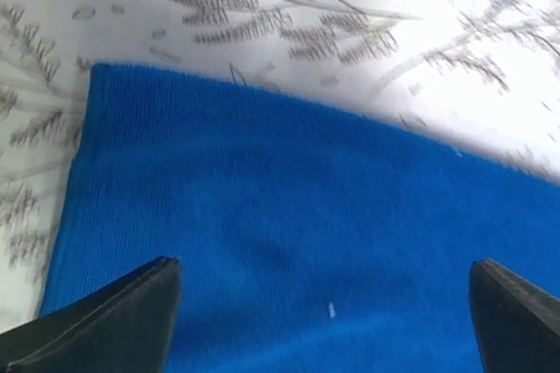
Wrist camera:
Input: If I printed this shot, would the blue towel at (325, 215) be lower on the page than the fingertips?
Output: no
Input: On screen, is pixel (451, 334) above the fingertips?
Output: no
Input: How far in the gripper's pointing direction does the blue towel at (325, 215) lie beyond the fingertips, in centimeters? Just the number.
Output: 3.9
